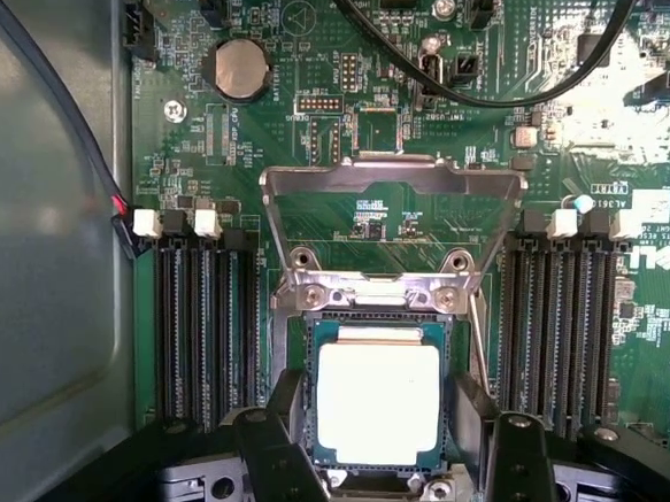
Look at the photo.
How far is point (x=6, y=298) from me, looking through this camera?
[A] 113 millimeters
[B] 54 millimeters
[A] 113 millimeters
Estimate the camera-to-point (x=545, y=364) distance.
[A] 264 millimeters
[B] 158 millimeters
[B] 158 millimeters
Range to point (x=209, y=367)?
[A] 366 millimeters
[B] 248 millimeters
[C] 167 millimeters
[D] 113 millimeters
[C] 167 millimeters
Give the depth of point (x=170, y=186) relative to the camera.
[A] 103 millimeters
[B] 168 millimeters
[B] 168 millimeters
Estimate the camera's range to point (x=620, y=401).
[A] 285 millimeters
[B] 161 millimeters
[B] 161 millimeters
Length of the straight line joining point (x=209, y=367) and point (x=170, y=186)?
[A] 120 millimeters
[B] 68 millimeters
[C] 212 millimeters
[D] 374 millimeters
[B] 68 millimeters
